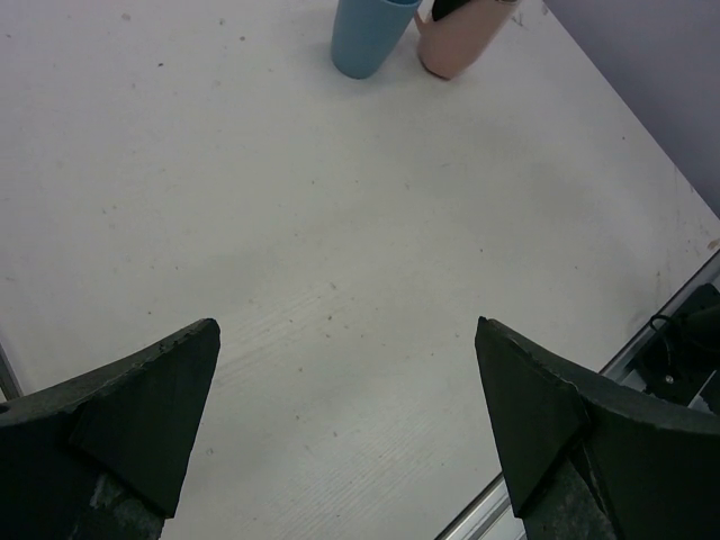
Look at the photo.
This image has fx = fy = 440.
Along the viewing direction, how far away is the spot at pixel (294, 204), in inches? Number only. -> 16
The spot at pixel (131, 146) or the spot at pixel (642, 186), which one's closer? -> spot at pixel (131, 146)
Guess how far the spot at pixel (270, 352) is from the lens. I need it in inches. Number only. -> 13
